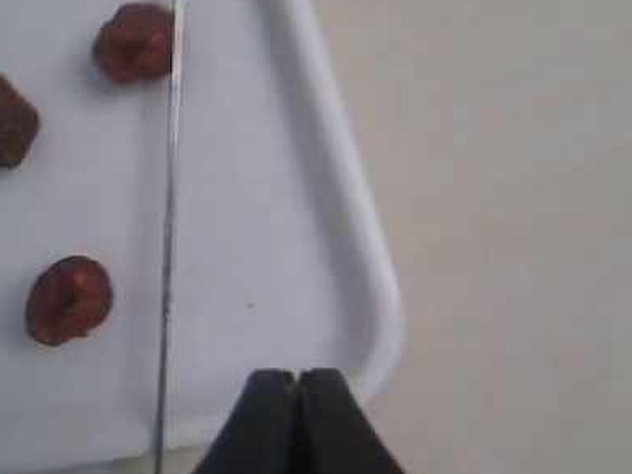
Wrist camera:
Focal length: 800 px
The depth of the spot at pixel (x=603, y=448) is 20 cm.
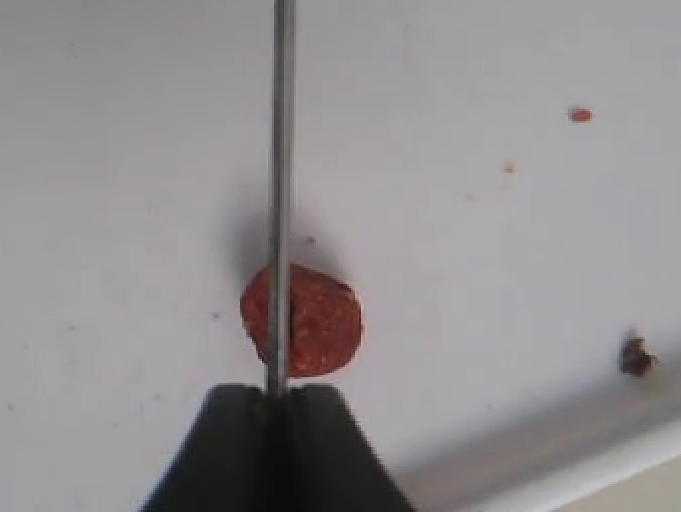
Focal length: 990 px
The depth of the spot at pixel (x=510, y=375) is 22 cm.
